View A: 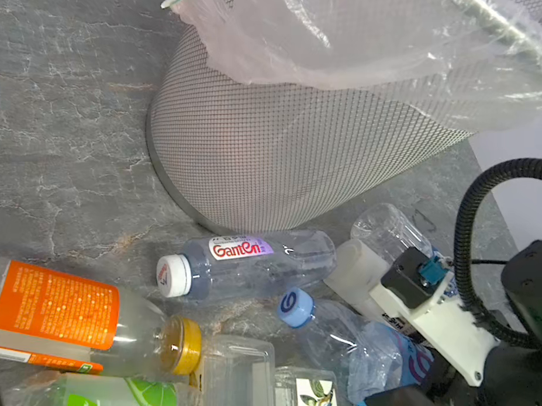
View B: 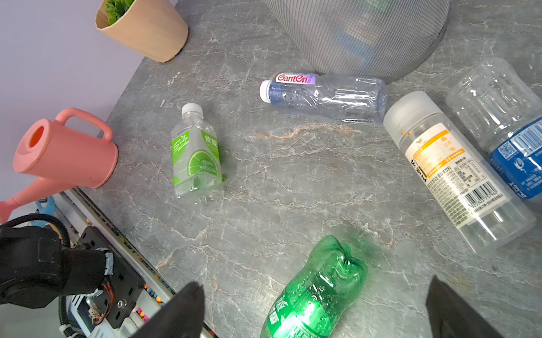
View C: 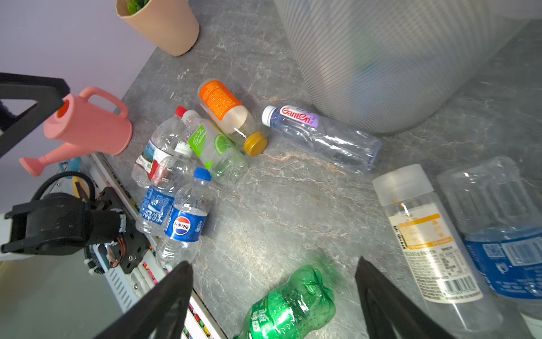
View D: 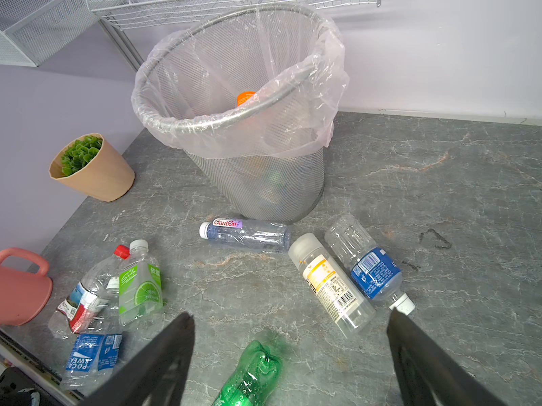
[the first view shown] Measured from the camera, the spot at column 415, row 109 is 24.8 cm away.
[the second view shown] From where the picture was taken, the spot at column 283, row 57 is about 44.6 cm away.
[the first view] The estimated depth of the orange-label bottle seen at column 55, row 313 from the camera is 22.8 cm.
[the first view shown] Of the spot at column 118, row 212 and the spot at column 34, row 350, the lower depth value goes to the spot at column 34, row 350.
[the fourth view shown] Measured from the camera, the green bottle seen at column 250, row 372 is 32.3 cm away.
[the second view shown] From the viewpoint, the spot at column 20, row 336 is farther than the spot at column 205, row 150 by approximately 17.3 cm.
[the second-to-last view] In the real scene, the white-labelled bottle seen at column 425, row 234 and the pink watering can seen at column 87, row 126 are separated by 61.0 cm, point to point.
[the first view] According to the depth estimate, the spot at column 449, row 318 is 32.1 cm from the camera.
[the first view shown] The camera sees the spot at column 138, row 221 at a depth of 35.5 cm.
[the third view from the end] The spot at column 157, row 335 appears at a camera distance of 8.0 cm.
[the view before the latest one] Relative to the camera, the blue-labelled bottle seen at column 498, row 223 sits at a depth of 18.4 cm.
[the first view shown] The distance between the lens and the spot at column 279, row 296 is 42.0 cm.
